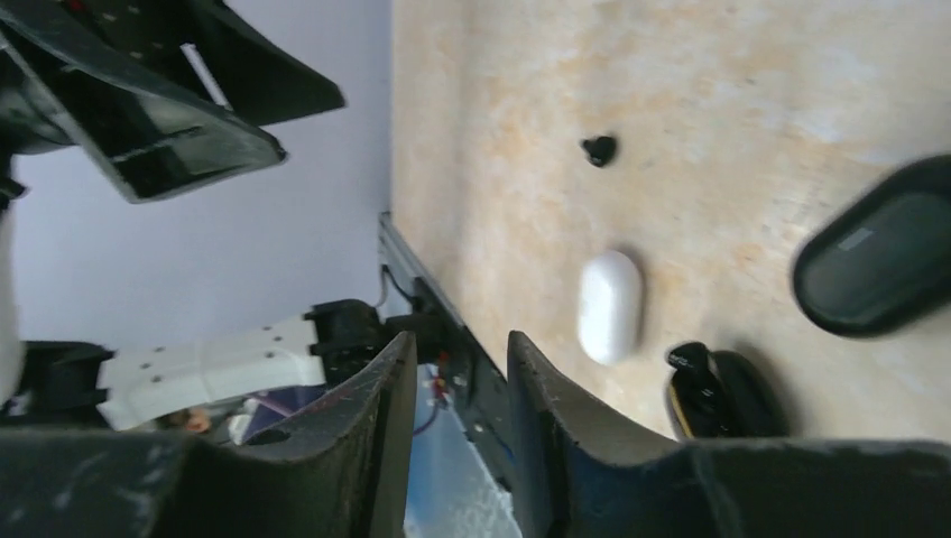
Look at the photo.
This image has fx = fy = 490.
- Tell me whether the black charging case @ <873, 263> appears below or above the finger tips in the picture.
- Above.
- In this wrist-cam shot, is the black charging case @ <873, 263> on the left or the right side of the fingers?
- Right.
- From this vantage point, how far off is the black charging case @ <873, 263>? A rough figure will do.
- 6 inches.
